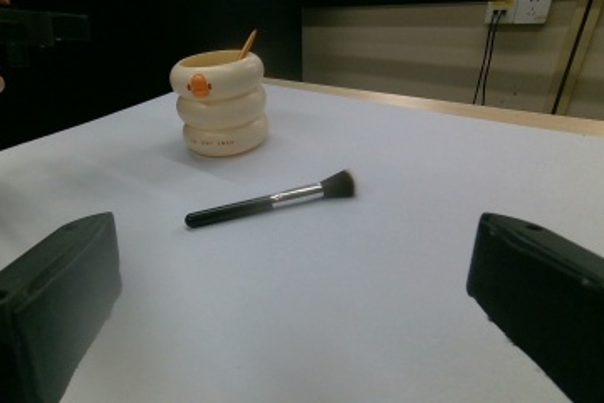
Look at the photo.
<question>How far does the camera sit from the makeup brush located at (334, 188)?</question>
<answer>Roughly 314mm from the viewpoint.</answer>
<question>What distance is the cup from the camera at?</question>
<answer>Its depth is about 360mm.</answer>
<question>How wide is the cup, so I know how far to open the claw?</question>
<answer>99mm or so.</answer>
